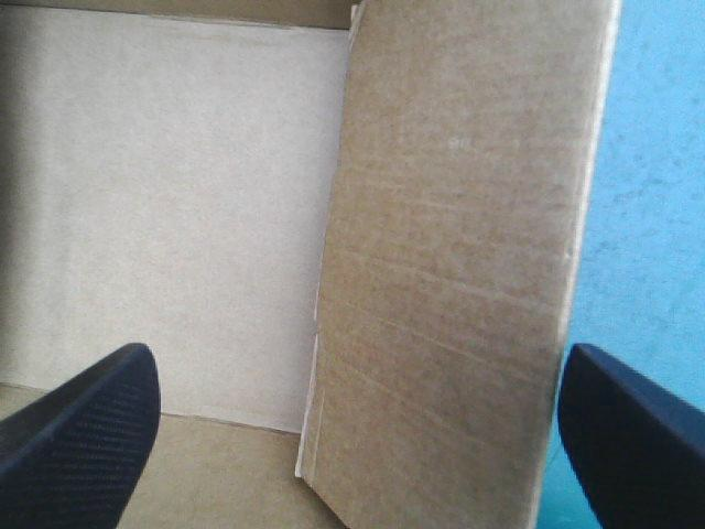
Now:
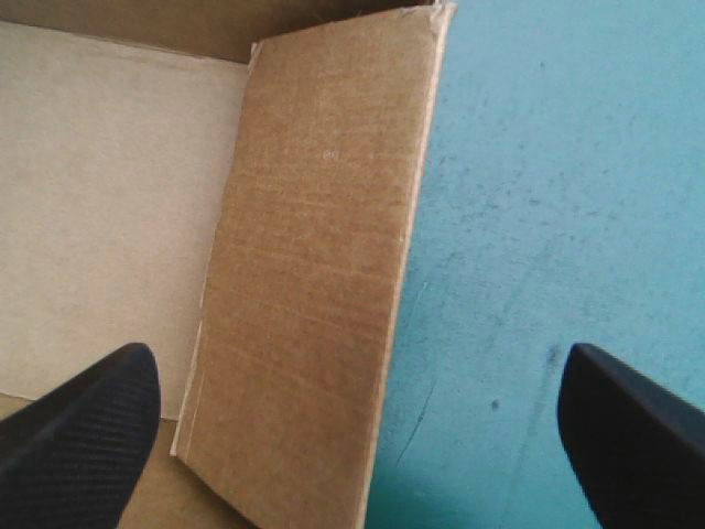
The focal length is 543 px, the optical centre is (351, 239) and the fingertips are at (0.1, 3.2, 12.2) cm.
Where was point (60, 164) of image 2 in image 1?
[152, 165]
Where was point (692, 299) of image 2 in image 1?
out of view
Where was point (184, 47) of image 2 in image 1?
[269, 18]
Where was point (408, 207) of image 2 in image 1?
[576, 212]
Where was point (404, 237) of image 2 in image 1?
[572, 253]
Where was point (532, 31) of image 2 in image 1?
out of view
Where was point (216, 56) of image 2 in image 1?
[305, 25]
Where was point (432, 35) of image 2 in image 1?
out of view
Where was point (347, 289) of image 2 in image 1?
[491, 315]
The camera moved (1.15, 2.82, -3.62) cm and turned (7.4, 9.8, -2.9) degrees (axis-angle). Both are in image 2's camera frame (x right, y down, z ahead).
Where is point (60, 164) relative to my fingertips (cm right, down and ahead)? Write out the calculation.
Match in image 1: (152, 165)
Lens distortion: small
Without the rotation = (152, 165) rotated by (-7.4, -9.8, 2.9) degrees = (44, 219)
Shift in y = 219 - 164 = 55 px
Pixels from centre = 219 - 239 = -20 px
Depth = (focal length * move down - pixels from centre * move ahead) / shift = (543 * 2.82 - (-20) * (-3.62)) / 55 = (1531.26 - 72.4) / 55 = 1458.86 / 55 = 26.5 cm
Right of the camera = (x - centre x) * depth / focal length = (60 - 351) * 26.5 / 543 = -14.2 cm
Down from the camera = (y - centre y) * depth / focal length = (164 - 239) * 26.5 / 543 = -3.7 cm
From the fingertips = (right, down, depth) - fingertips = (-14.2, -3.7, 26.5) - (0.1, 3.2, 12.2) = (-14.3, -6.9, 14.3) cm
Is that point where the fingertips would close? no
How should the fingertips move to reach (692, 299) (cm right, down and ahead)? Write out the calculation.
Match in image 1: out of view, so can't triangulate
Depth ≈ 27.4 cm
Right of the camera ≈ 17.0 cm
Down from the camera ≈ 3.0 cm
From the fingertips = (right, down, depth) - fingertips = (17.0, 3.0, 27.4) - (0.1, 3.2, 12.2) = (16.9, -0.2, 15.2) cm
Is that point where the fingertips would close? no
